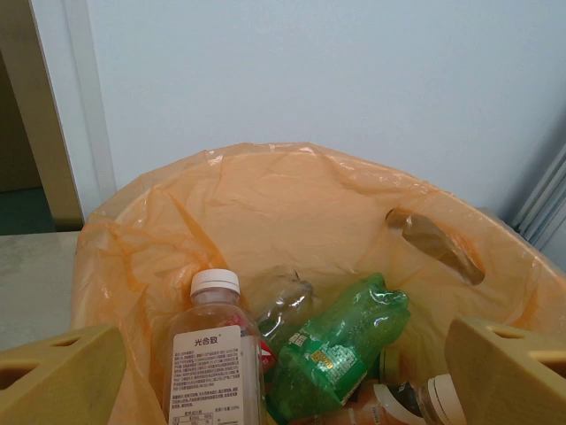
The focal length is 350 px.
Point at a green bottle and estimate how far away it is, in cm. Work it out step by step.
Location: (340, 341)
Opposite edges: (304, 324), (365, 374)
Size in pixels = √((365 − 304)² + (374 − 324)²) = 79 px
True size ≈ 6.0 cm
Depth = focal length × true size ÷ size in pixels = 350 × 6.0 ÷ 79 = 26.6 cm
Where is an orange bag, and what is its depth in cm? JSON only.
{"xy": [264, 212], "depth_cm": 30.8}
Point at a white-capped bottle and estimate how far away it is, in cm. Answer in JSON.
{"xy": [211, 355], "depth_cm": 24.4}
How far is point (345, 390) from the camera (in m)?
0.258
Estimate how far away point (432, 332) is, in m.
0.292
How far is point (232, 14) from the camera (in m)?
0.490
